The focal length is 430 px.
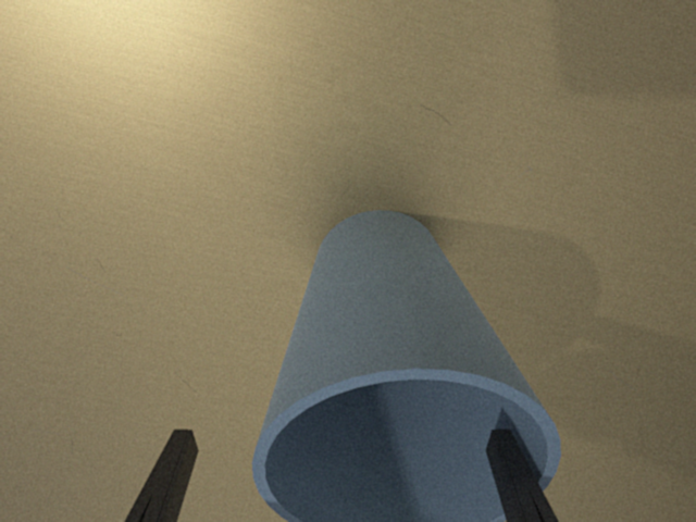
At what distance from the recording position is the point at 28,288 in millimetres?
185

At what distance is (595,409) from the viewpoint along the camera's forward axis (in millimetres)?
235

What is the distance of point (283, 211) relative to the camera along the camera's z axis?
0.17 metres

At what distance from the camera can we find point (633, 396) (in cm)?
23.0

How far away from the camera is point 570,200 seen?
167 mm

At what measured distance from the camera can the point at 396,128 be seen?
0.15 meters

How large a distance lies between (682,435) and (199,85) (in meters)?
0.31

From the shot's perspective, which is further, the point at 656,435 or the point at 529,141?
the point at 656,435

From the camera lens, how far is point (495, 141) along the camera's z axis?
15.4cm

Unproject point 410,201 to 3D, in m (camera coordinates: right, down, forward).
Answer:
(0.024, -0.023, 0.166)

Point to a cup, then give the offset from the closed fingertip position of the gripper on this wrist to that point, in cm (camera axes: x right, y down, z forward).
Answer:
(393, 429), offset (1.7, 0.9, 3.1)

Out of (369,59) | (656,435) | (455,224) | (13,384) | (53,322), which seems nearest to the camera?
(369,59)

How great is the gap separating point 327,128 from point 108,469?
0.802ft

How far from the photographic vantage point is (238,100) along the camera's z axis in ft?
0.47

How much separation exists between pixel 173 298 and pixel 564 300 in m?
0.17

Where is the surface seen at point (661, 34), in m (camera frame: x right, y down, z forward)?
(0.099, -0.071, 0.136)

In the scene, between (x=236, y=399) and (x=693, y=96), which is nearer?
(x=693, y=96)

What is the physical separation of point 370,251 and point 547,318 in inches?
4.35
